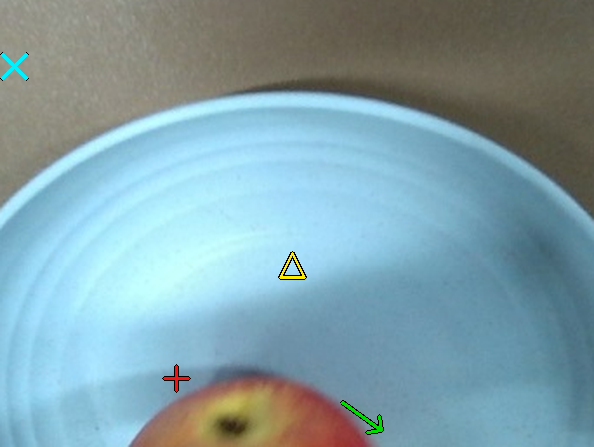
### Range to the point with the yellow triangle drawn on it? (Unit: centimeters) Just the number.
18.7

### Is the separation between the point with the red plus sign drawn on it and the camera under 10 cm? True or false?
false

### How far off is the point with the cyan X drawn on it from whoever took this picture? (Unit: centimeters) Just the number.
18.0

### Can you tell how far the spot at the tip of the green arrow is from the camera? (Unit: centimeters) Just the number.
20.0

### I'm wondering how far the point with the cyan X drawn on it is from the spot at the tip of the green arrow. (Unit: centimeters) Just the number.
14.3

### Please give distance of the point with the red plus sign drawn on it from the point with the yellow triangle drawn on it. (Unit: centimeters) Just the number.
5.1

